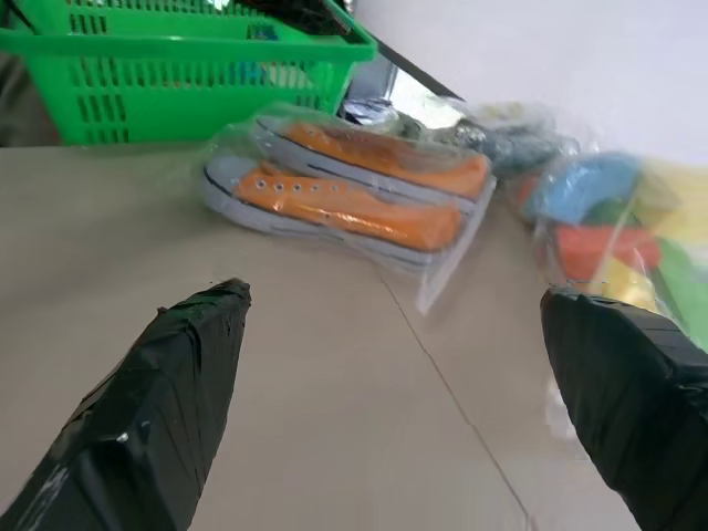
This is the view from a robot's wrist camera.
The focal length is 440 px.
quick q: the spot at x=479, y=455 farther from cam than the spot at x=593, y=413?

Yes.

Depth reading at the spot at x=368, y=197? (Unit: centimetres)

Maybe 42.7 cm.

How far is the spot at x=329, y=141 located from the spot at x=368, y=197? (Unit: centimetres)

Around 7.6 cm.

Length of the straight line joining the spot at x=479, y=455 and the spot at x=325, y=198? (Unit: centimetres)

My estimate is 25.7 cm.

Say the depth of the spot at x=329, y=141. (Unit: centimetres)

I'd say 44.8 cm.

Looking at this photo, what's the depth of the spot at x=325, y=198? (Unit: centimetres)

It's 42.2 cm away.

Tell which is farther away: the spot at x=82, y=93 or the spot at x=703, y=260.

The spot at x=82, y=93 is deeper.

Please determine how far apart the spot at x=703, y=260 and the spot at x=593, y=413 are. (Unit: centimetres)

I'd say 38.7 cm.

